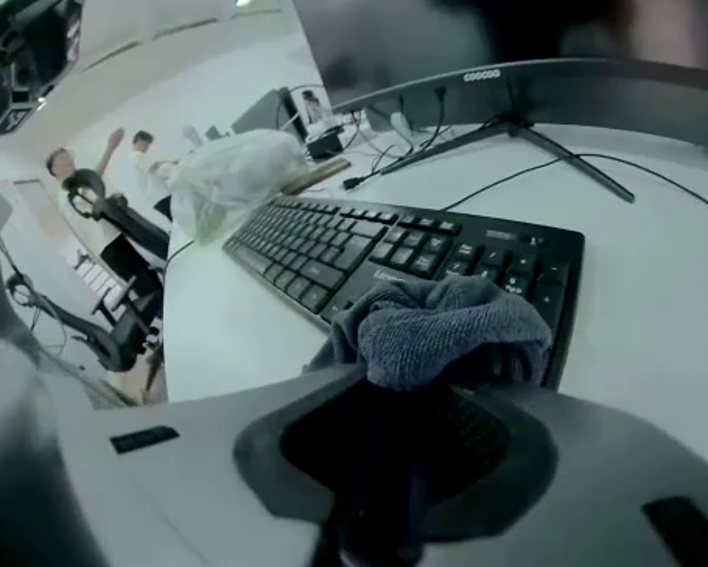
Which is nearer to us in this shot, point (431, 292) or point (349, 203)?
point (431, 292)
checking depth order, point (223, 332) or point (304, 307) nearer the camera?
point (304, 307)
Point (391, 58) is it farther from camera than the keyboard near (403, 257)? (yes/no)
yes
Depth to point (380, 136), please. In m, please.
around 0.523 m
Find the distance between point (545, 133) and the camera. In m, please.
around 0.216 m
